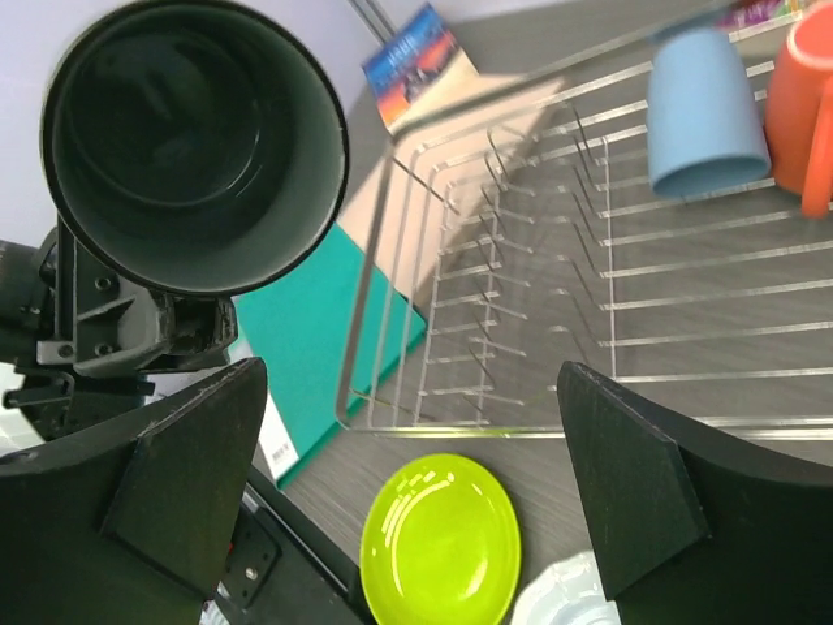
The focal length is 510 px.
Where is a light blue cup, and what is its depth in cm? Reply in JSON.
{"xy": [707, 143], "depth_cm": 33.7}
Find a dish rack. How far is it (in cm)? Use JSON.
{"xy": [695, 300], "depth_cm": 39.3}
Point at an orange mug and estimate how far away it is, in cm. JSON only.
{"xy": [799, 94], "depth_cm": 30.0}
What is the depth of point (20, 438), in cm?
32.1
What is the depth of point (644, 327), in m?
0.406
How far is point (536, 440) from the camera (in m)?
0.416
